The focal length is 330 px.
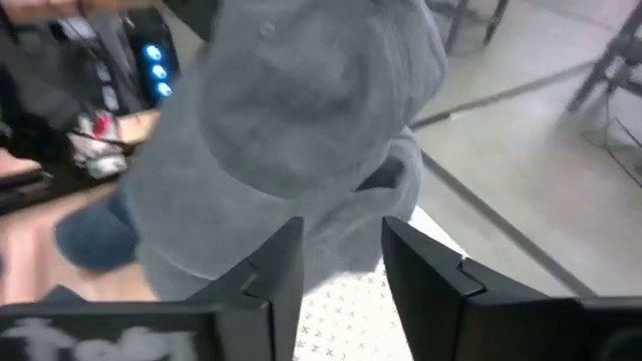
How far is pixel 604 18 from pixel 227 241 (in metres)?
4.94

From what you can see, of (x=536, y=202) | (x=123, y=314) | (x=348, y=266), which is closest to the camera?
(x=123, y=314)

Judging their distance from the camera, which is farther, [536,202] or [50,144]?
[536,202]

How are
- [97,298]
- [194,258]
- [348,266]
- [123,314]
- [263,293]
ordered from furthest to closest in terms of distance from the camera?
[97,298] > [348,266] > [194,258] > [263,293] > [123,314]

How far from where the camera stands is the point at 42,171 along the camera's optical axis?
0.52 metres

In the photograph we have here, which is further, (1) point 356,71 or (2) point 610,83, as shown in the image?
(2) point 610,83

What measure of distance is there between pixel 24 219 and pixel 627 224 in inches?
96.23

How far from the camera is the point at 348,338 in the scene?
12.21 inches

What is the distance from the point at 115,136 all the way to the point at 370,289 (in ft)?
1.76

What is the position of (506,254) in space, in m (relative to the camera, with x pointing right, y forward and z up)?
(0.898, 1.560, -0.363)

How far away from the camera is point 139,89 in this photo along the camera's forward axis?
6.603ft

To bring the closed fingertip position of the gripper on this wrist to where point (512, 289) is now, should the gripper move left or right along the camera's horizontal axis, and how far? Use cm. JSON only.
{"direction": "right", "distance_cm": 2.6}

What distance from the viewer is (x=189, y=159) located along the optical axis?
0.695 feet

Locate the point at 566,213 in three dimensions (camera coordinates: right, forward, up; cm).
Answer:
(134.7, 176.4, -18.8)

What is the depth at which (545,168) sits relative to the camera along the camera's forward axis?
199.7 cm

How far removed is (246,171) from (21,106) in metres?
0.41

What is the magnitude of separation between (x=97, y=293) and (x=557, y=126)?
278.4 centimetres

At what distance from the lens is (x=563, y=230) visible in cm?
168.3

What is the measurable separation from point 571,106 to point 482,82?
0.66m

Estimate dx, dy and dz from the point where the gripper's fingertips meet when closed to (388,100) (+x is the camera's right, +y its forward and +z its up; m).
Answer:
(0.029, 0.079, 0.063)

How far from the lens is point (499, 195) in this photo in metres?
1.82

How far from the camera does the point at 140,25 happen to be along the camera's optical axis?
1896 millimetres

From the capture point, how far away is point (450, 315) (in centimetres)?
6.4

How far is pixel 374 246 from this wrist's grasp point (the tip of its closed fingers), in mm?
179

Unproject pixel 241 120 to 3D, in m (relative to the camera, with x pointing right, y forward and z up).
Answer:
(-0.046, 0.195, 0.034)

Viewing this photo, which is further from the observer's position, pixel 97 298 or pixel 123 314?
pixel 97 298

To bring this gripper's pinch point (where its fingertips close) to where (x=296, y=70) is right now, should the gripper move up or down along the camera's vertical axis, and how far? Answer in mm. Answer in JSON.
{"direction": "up", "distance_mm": 77}
